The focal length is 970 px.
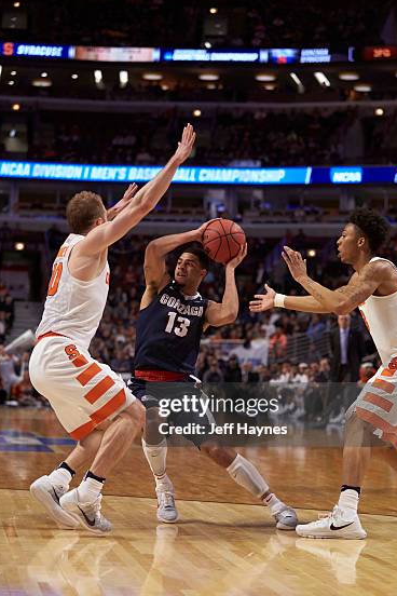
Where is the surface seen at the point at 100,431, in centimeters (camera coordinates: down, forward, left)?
(87, 630, 64)

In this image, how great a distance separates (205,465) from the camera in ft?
36.0

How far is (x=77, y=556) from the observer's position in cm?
527

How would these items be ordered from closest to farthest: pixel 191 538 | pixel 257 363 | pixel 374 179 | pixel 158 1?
1. pixel 191 538
2. pixel 257 363
3. pixel 374 179
4. pixel 158 1

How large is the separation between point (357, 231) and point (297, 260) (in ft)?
1.63

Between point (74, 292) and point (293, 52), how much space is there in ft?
102

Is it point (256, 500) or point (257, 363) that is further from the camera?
point (257, 363)

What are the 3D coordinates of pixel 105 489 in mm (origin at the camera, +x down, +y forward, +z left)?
(1674, 8425, 816)

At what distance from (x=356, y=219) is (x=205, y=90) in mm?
33585

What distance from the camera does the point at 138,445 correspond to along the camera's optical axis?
46.6 ft

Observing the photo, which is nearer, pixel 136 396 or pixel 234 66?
pixel 136 396

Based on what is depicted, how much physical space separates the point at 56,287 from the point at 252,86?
3413 cm

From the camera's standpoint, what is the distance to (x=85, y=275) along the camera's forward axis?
6.09 metres

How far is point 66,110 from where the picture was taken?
39.5m

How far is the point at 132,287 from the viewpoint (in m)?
31.2

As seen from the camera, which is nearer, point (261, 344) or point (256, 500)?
point (256, 500)

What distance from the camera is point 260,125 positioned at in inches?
1483

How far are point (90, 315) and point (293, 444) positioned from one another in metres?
9.70

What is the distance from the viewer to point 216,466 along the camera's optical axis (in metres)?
10.9

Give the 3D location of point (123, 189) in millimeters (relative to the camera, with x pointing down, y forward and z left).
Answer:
(-4156, 37022, 2874)

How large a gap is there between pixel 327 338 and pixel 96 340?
20.3 ft

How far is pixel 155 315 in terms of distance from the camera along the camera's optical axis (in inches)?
274

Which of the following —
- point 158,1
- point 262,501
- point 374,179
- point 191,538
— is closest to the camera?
point 191,538
